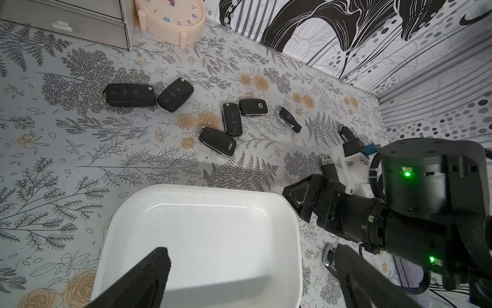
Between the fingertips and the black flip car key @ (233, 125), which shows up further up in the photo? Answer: In the photo, the black flip car key @ (233, 125) appears further up.
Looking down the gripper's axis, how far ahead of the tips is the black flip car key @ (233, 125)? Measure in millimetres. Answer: 259 millimetres along the approach axis.
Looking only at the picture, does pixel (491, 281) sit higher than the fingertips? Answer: No.
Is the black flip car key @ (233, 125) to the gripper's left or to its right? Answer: The black flip car key @ (233, 125)? left.
